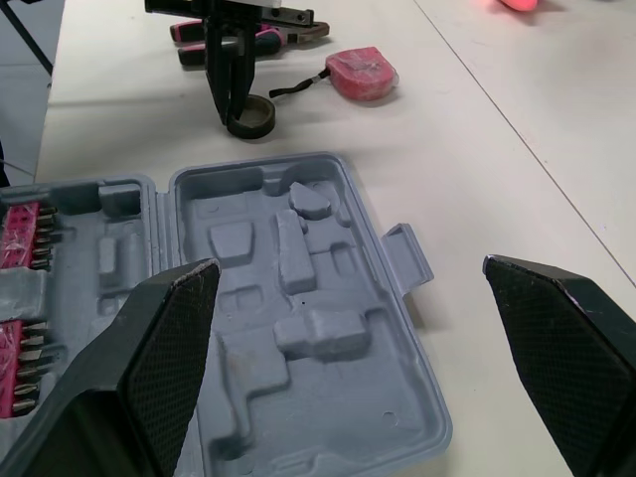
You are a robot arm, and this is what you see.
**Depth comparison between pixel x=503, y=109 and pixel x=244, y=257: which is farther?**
pixel x=503, y=109

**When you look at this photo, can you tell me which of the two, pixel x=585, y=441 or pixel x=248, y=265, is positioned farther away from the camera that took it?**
pixel x=248, y=265

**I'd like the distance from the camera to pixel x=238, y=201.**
26.5 cm

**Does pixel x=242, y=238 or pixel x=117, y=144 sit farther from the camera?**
pixel x=117, y=144

